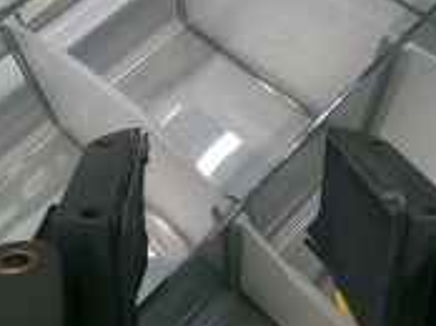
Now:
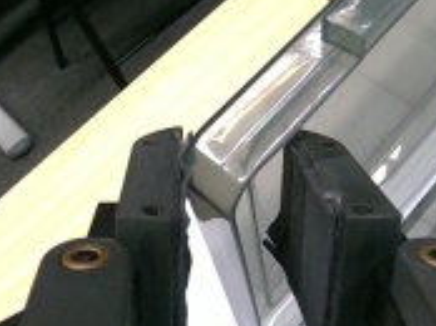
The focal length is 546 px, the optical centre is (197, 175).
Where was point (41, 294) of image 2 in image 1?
on the gripper
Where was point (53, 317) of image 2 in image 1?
on the gripper
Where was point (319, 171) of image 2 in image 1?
on the gripper
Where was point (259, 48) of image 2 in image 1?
out of view
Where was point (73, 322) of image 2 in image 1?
on the gripper
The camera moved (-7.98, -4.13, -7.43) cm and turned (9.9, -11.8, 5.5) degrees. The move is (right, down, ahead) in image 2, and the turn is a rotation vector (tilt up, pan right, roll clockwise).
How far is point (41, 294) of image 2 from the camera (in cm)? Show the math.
Same point in image 1: it moves with the camera, so can't triangulate
Estimated depth: about 6.8 cm
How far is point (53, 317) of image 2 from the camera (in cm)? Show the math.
Same point in image 1: it moves with the camera, so can't triangulate
Estimated depth: about 6.4 cm
